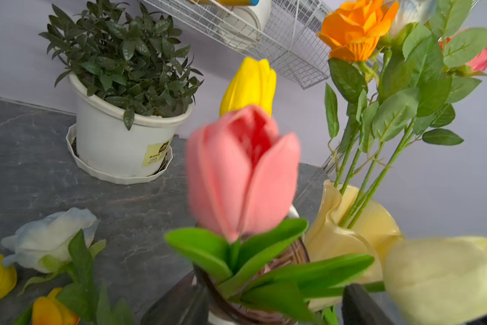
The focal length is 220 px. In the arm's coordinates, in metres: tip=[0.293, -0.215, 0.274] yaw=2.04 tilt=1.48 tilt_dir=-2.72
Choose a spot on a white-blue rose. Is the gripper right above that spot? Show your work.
White-blue rose: at (49, 238)
Spot straight below the gripper: below the picture
Gap right in the picture ~ -0.151 m
Gap up in the picture ~ 0.105 m
Picture right, in the arm's axes = (cos(yaw), sin(yaw)) = (cos(2.04), sin(2.04)) = (-0.452, 0.892)
Picture up, in the arm's axes = (-sin(yaw), cos(yaw)) = (-0.892, -0.452)
Move = gap right * picture right + gap up * picture up = -0.151 * (-0.452, 0.892) + 0.105 * (-0.892, -0.452) = (-0.025, -0.182) m
Target = tip + move = (0.293, -0.215) + (-0.025, -0.182) = (0.268, -0.397) m
Length of the move = sqrt((-0.025)**2 + (-0.182)**2) = 0.184 m
Lined up (within 0.02 m)? 0.184 >= 0.02, so no
